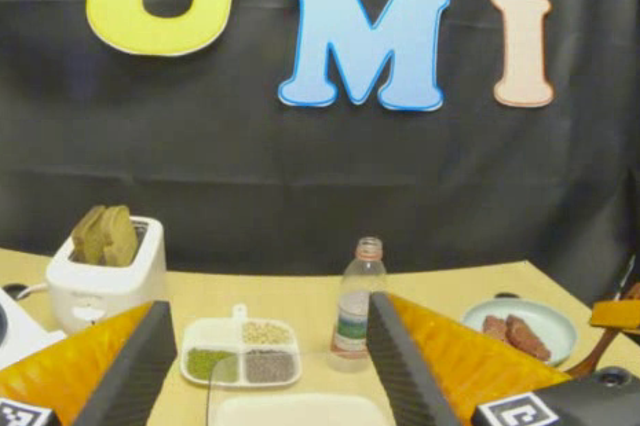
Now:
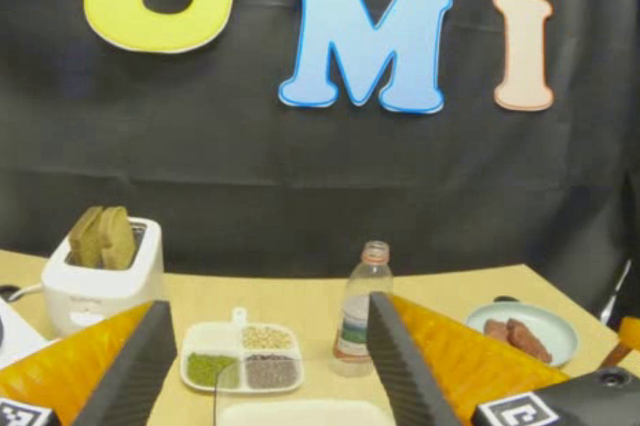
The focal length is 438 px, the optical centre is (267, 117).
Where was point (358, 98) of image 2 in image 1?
[357, 97]
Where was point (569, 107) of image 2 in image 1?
[569, 103]
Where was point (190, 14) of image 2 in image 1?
[190, 17]
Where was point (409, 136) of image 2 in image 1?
[409, 134]
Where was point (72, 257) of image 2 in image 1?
[75, 255]
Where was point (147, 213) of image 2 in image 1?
[150, 212]
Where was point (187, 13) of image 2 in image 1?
[187, 16]
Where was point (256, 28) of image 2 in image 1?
[255, 29]
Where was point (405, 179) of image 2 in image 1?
[405, 177]
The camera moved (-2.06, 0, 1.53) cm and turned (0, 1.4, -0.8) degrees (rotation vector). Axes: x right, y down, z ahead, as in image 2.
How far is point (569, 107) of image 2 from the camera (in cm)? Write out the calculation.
Match in image 1: (569, 103)
Lens distortion: too large to triangulate
Estimated depth: about 85.7 cm
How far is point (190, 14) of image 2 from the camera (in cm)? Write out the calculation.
Match in image 1: (190, 17)
Lens distortion: too large to triangulate
Estimated depth: about 84.2 cm
